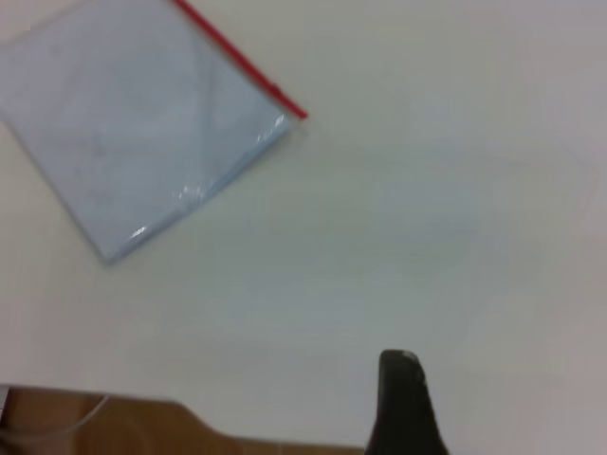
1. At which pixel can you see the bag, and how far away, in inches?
<142, 124>, 23.2 inches
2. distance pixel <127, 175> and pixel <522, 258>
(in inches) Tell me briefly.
As the crow flies, pixel <127, 175> to pixel <522, 258> is 14.7 inches.
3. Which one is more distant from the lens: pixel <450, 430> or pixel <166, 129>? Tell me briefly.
Seen from the camera, of pixel <450, 430> and pixel <166, 129> the further one is pixel <166, 129>.
